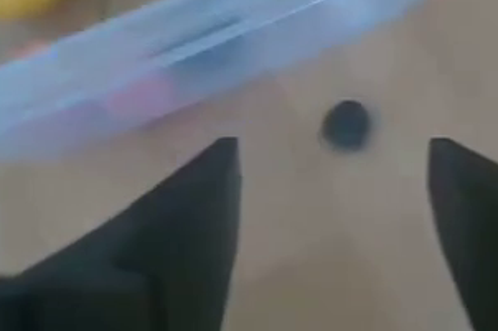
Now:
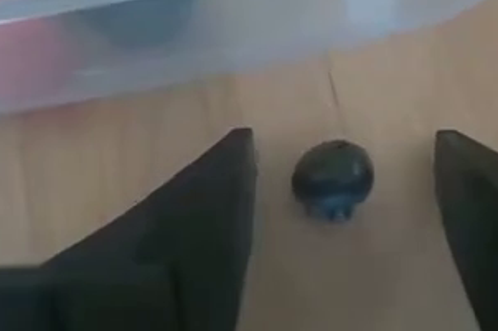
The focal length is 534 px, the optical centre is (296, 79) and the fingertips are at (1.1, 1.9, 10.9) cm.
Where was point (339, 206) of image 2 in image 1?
[352, 142]
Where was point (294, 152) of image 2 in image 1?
[320, 115]
